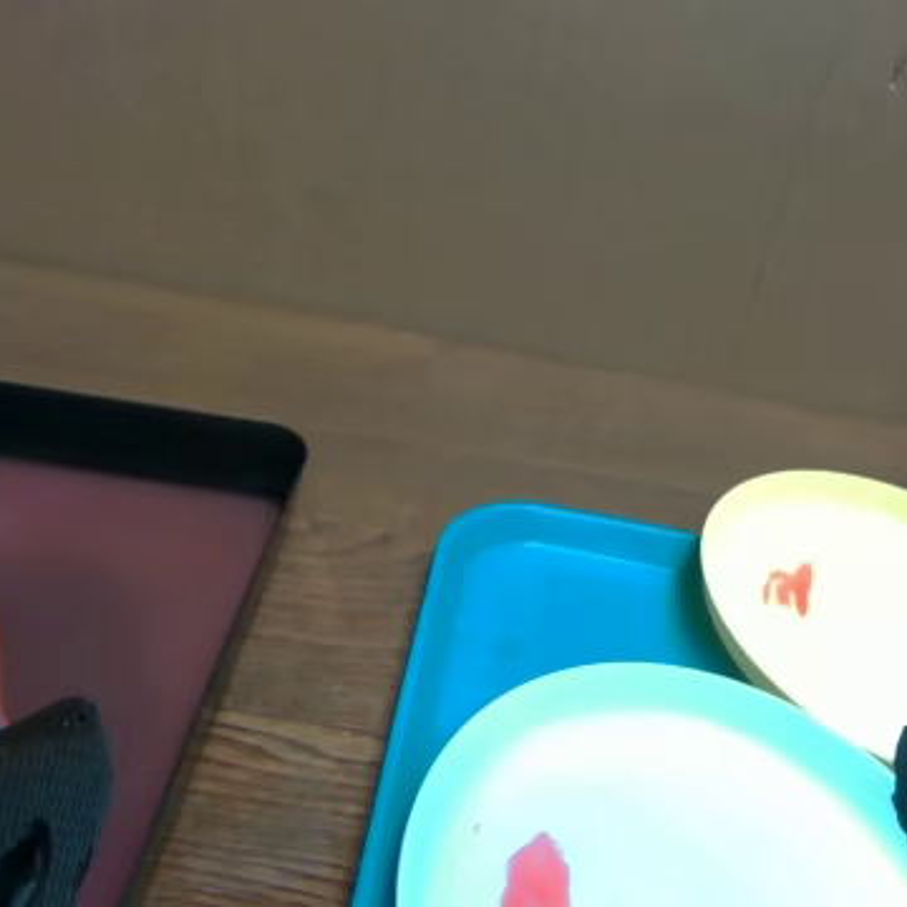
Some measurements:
Compute the distance along the gripper's forward axis from the finger tips to the light blue plate at (701, 797).
A. 7.5 cm
B. 13.7 cm
Answer: B. 13.7 cm
Left/right offset of the light blue plate at (701, 797) with respect to the end effector?
A. left 7.0 cm
B. right 7.0 cm
Answer: B. right 7.0 cm
Along the gripper's forward direction, how far do the fingertips have left to the tray at (563, 590)?
A. 77.9 cm
B. 24.1 cm
C. 43.3 cm
Answer: B. 24.1 cm
would 10 cm of forward travel leave the gripper short of the yellow-green plate at (888, 616)
A. Yes
B. No
Answer: A. Yes
what's the side-to-side gap from the fingers to the yellow-green plate at (888, 616)
A. left 18.4 cm
B. right 18.4 cm
Answer: B. right 18.4 cm
Right or left: which way to slide the gripper toward the tray at (563, 590)?
A. right
B. left
Answer: A. right
